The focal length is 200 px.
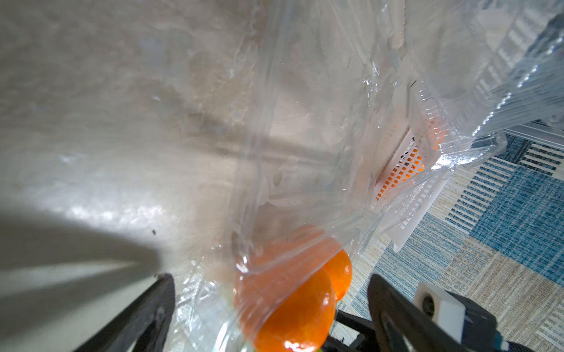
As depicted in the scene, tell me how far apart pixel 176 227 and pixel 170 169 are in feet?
0.099

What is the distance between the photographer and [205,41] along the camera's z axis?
0.208ft

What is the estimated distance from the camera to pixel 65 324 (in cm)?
7.4

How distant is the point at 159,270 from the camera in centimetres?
9.6

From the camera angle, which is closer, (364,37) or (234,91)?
(234,91)

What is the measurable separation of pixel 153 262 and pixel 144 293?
17 millimetres

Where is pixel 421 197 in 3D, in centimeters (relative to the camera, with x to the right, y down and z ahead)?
(30.0, 5.0, 39.7)

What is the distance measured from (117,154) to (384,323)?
0.120 m

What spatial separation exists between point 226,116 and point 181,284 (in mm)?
93

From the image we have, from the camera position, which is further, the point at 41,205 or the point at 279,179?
the point at 279,179

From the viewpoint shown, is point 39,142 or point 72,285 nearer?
point 39,142

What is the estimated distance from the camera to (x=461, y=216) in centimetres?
57.3

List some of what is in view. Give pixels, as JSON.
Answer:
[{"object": "oranges", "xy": [293, 299]}]

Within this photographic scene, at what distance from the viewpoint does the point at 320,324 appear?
4.52 inches

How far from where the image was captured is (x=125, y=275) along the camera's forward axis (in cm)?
8.3

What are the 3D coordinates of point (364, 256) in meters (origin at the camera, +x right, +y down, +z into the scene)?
(0.326, 0.286, 0.704)

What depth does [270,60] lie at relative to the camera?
0.277 ft

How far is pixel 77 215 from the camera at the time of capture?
0.061 meters
